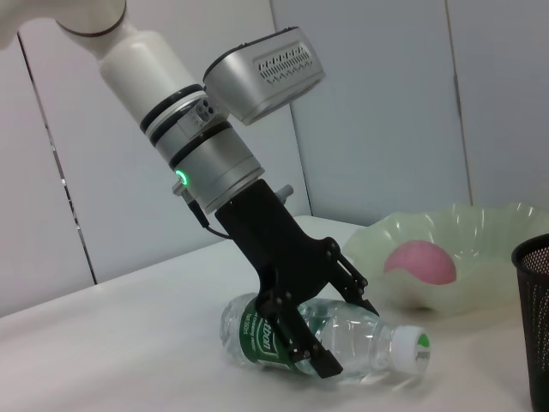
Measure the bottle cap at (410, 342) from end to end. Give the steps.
Physical span ≈ 3.4 cm
Edges: (410, 326), (410, 373)
Apparent span = 373 - 326 = 47 px
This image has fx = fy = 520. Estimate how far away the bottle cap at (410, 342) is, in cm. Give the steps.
Depth = focal length * physical span / apparent span = 520 * 3.4 / 47 = 37.6 cm
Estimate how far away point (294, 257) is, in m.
0.38
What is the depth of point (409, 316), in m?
0.49
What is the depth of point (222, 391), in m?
0.43
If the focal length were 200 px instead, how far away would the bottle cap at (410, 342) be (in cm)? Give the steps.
Depth = focal length * physical span / apparent span = 200 * 3.4 / 47 = 14.5 cm
